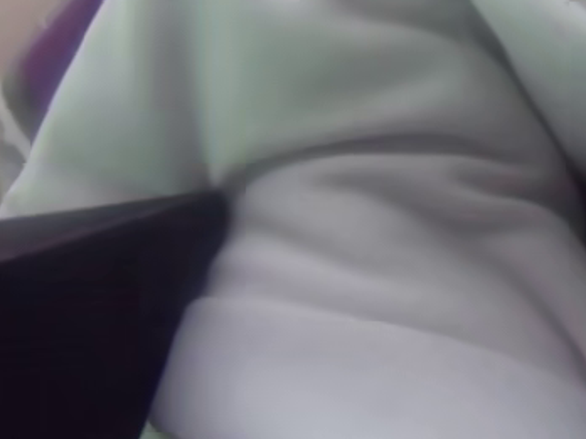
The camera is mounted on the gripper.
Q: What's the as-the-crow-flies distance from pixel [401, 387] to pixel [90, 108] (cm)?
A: 7.3 cm
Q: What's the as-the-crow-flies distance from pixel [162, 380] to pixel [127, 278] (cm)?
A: 2.5 cm
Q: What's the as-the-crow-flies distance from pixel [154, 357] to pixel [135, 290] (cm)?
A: 1.6 cm
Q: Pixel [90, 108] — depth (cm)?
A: 10.4 cm
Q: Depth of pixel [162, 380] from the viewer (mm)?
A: 100 mm
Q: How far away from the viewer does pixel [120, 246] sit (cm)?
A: 8.2 cm
